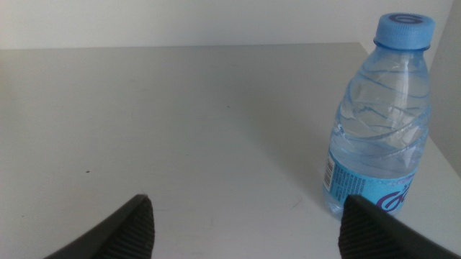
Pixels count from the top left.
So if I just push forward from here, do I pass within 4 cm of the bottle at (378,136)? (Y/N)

N

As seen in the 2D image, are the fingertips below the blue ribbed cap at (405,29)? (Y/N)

Y

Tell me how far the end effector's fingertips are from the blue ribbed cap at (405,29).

15 cm

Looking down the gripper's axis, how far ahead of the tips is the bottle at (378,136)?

10 cm

